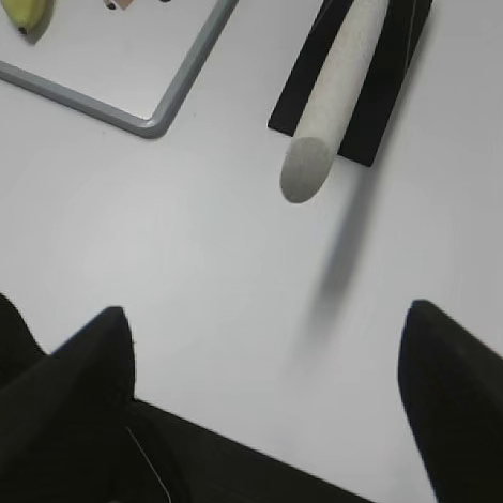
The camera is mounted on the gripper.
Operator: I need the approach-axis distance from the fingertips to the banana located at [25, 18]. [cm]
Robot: 27.7 cm
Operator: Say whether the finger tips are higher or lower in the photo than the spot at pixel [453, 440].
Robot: higher
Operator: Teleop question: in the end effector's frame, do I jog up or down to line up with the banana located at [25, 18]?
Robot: up
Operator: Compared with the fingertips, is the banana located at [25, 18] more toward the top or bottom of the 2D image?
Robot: top
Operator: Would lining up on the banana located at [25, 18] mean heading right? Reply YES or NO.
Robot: NO
